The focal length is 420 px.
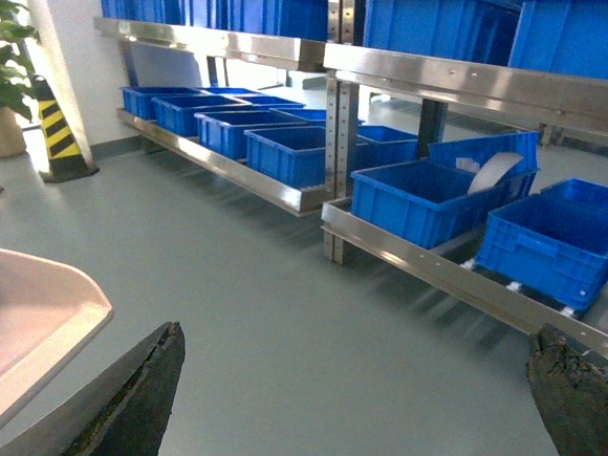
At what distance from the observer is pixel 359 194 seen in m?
1.41

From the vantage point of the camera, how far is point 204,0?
1.82 metres

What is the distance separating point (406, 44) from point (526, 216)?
744 millimetres

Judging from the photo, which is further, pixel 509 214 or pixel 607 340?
pixel 509 214

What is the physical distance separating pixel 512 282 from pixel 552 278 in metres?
0.13

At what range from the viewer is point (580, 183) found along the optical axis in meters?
1.71

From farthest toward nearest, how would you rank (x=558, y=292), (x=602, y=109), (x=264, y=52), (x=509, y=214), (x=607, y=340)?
(x=264, y=52) > (x=509, y=214) > (x=558, y=292) > (x=607, y=340) > (x=602, y=109)

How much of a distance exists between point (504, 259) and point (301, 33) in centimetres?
104.3

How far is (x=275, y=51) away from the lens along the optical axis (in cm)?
149.2

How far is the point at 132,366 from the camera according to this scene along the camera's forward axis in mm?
83

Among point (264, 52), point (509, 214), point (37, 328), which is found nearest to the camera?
point (37, 328)

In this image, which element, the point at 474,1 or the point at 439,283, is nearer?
the point at 474,1

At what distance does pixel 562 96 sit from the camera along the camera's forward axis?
2.833ft

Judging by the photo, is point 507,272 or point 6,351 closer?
point 6,351

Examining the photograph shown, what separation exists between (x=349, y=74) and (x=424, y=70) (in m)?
0.27

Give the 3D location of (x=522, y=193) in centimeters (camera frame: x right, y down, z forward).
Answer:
(94.7, -15.0, 180.7)

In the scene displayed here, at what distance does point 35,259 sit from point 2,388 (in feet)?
0.30

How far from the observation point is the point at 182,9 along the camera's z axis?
2.00 meters

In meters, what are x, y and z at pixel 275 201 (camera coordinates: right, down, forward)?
(-0.120, -0.107, 1.749)

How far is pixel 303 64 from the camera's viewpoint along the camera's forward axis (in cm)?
142.5

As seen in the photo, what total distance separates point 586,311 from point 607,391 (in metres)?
1.30

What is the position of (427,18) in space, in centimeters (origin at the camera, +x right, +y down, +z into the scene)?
(31.2, -53.2, 107.7)

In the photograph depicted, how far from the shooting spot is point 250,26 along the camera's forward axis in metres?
1.61
